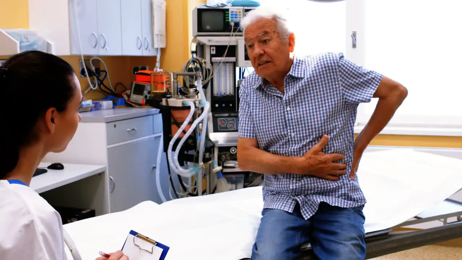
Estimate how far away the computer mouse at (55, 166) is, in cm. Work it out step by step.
Edges: (46, 167), (64, 166)
True size ≈ 9.7 cm
Size in pixels = √((64 - 46)² + (167 - 166)²) = 18 px
Focal length ≈ 430 px
Depth = focal length · true size / size in pixels = 430 · 9.7 / 18 = 231.7 cm
